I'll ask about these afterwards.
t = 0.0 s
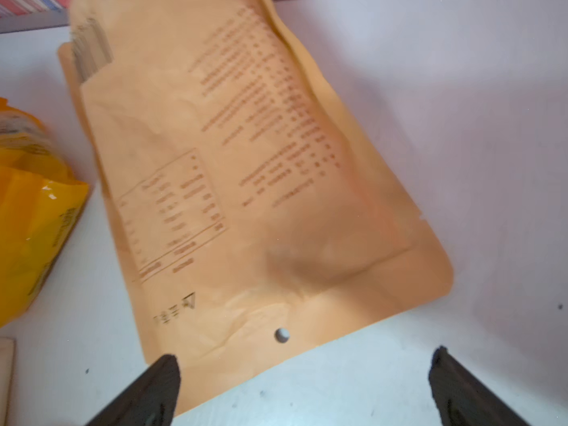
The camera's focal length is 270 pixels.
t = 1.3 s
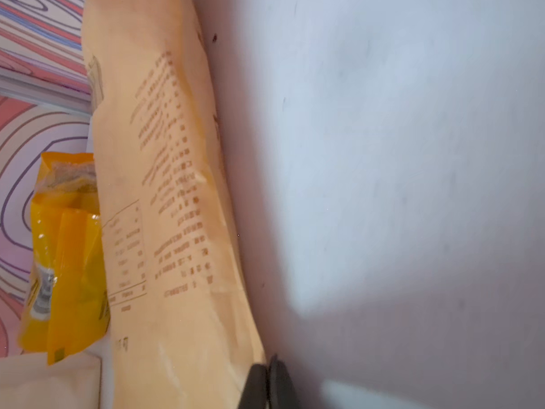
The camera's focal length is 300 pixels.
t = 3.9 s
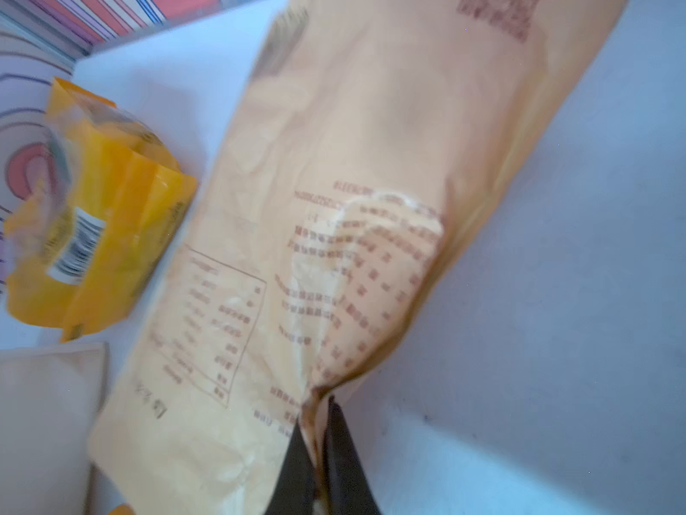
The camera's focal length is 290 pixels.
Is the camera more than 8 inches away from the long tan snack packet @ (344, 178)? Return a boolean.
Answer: false
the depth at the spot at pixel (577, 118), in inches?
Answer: 4.6
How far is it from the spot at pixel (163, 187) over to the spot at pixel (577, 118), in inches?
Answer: 8.4
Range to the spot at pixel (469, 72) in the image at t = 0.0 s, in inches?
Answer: 4.9
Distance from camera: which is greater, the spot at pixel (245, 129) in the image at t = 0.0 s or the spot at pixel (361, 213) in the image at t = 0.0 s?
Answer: spot at pixel (245, 129) in the image at t = 0.0 s
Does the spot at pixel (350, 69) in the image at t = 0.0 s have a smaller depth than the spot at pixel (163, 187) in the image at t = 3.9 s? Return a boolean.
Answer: true
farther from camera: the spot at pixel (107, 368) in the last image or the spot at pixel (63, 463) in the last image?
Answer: spot at pixel (107, 368) in the last image
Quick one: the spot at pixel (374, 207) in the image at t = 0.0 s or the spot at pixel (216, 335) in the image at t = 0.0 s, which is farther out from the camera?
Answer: spot at pixel (216, 335) in the image at t = 0.0 s
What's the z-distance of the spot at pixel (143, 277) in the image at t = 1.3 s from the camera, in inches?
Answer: 5.9
